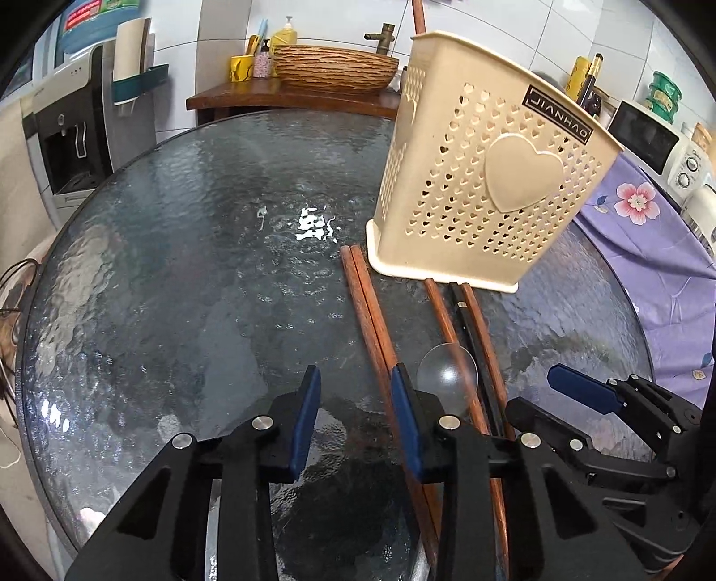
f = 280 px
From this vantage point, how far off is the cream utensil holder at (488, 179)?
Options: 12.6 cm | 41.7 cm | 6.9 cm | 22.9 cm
12.6 cm
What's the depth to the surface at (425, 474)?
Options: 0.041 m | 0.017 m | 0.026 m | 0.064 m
0.064 m
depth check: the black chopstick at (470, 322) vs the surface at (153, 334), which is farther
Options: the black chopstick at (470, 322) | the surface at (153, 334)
the black chopstick at (470, 322)
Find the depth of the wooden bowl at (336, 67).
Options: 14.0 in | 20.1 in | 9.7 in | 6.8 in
20.1 in
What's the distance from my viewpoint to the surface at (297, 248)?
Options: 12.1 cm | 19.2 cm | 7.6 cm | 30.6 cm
19.2 cm
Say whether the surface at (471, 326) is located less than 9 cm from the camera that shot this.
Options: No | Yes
No
